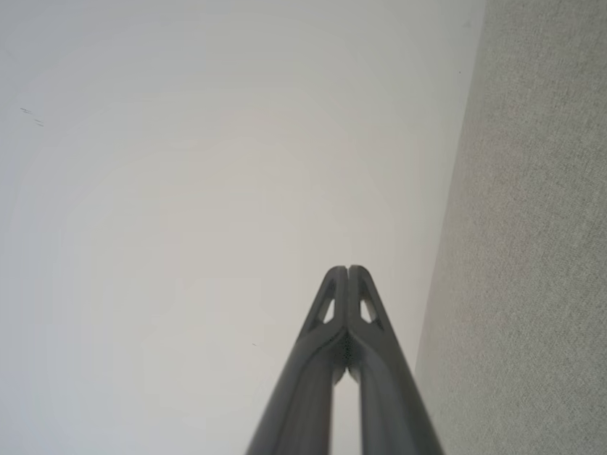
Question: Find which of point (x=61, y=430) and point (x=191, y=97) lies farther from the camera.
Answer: Point (x=61, y=430) is farther.

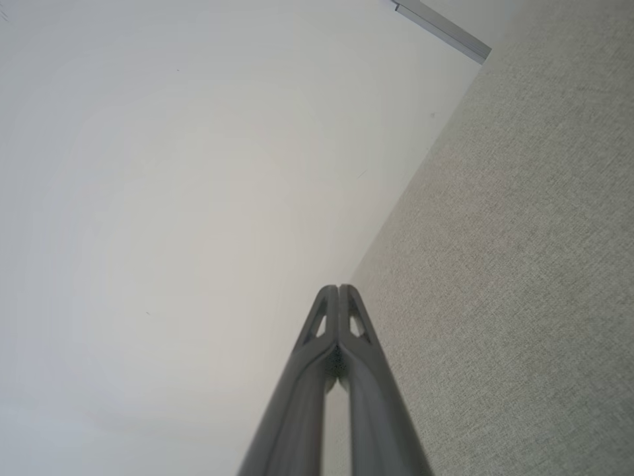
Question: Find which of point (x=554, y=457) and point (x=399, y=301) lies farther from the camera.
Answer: Point (x=399, y=301) is farther.

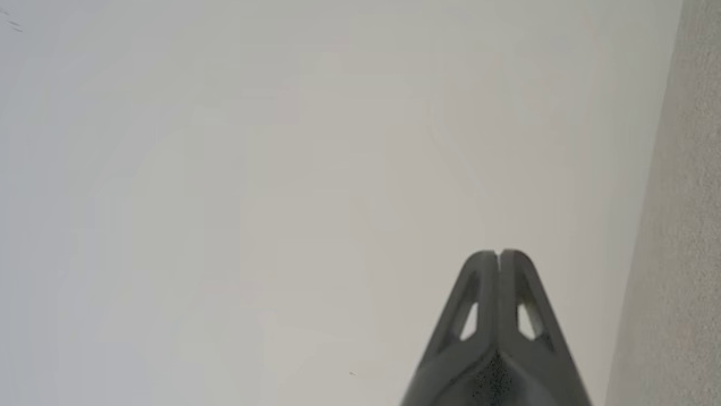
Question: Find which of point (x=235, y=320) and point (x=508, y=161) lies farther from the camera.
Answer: Point (x=235, y=320) is farther.

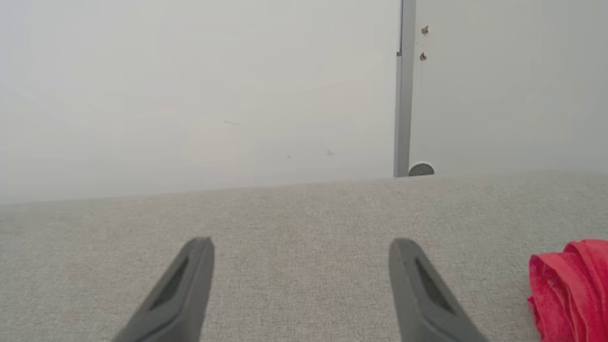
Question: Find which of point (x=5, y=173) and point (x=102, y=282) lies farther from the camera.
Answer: Point (x=5, y=173) is farther.

